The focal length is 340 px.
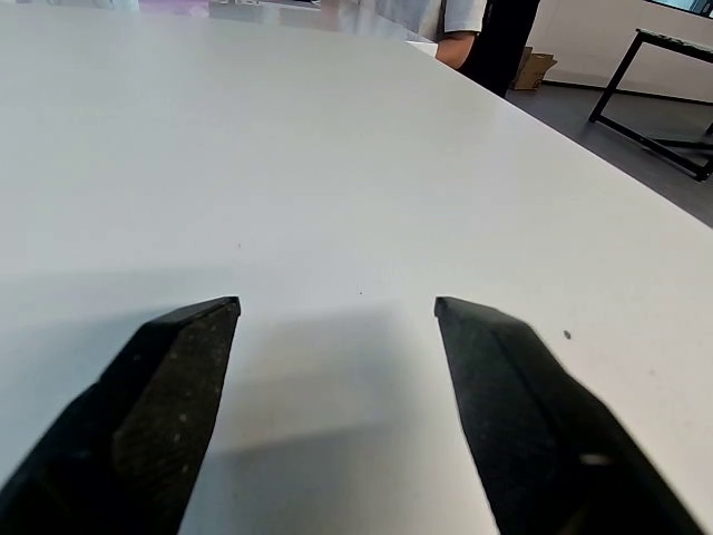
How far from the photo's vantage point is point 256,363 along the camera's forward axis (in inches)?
4.04

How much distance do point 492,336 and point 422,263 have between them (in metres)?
0.082

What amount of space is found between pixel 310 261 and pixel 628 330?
132 millimetres

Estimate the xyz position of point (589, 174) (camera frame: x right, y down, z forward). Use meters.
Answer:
(0.174, -0.082, 0.246)

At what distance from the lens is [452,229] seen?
0.561ft

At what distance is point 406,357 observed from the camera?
112mm

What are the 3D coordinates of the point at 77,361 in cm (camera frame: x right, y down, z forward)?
(-7.6, 2.1, 9.4)

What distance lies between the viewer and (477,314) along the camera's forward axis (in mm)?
80

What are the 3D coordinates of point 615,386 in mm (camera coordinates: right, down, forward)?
(90, 34, 115)

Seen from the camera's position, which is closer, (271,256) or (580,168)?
(271,256)

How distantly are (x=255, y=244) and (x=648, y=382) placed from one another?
156 mm

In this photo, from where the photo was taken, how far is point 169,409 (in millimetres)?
64

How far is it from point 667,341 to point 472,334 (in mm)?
115

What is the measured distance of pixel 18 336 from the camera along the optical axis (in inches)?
3.82

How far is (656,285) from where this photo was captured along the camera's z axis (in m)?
0.160

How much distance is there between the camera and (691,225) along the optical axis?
211 millimetres

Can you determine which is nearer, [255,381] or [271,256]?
[255,381]

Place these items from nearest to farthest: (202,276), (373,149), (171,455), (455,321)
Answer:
(171,455) → (455,321) → (202,276) → (373,149)

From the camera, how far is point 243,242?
0.142 metres

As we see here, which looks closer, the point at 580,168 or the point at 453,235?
the point at 453,235

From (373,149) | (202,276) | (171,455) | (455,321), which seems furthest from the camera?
(373,149)

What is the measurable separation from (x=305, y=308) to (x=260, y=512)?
62 millimetres
